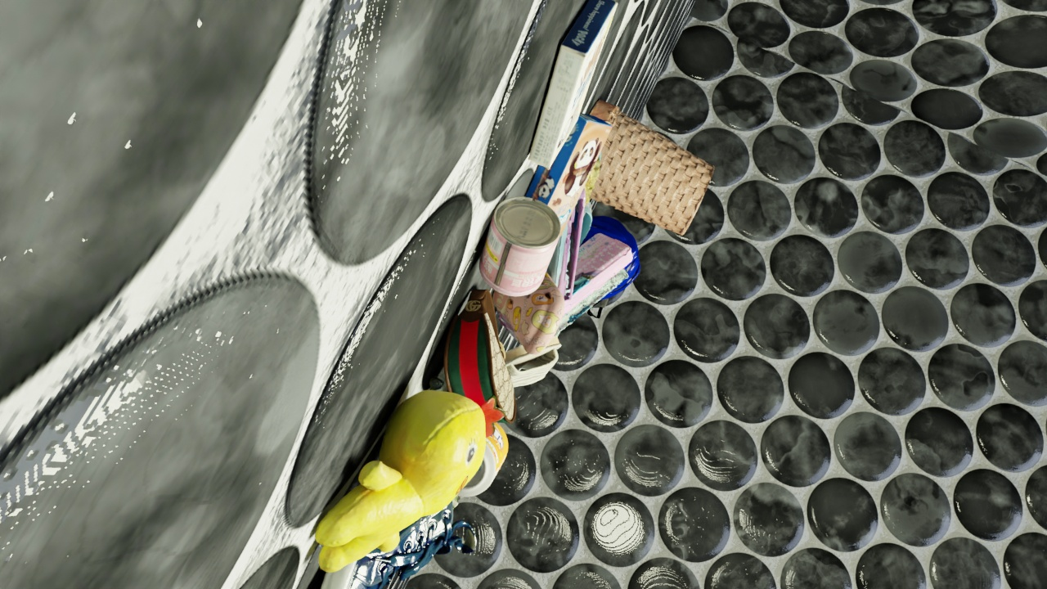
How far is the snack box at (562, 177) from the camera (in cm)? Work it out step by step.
Opposite edges: (604, 121), (545, 204)
Real size ≈ 12.1 cm
Size in pixels = √((604 - 545)² + (204 - 121)²) = 102 px
Focal length ≈ 750 px
Distance from the camera = focal length × real size / size in pixels = 750 × 12.1 / 102 = 89.0 cm
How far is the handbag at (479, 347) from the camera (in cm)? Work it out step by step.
Opposite edges: (472, 289), (506, 421)
Real size ≈ 15.1 cm
Size in pixels = √((506 - 472)² + (421 - 289)²) = 136 px
Distance from the camera = focal length × real size / size in pixels = 750 × 15.1 / 136 = 83.3 cm
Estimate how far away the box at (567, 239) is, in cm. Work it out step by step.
Opposite edges: (582, 189), (566, 300)
Real size ≈ 15.3 cm
Size in pixels = √((582 - 566)² + (300 - 189)²) = 112 px
Distance from the camera = focal length × real size / size in pixels = 750 × 15.3 / 112 = 102.5 cm
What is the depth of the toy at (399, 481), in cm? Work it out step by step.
Opposite edges: (454, 392), (333, 572)
Real size ≈ 19.3 cm
Size in pixels = √((454 - 333)² + (572 - 392)²) = 217 px
Distance from the camera = focal length × real size / size in pixels = 750 × 19.3 / 217 = 66.7 cm
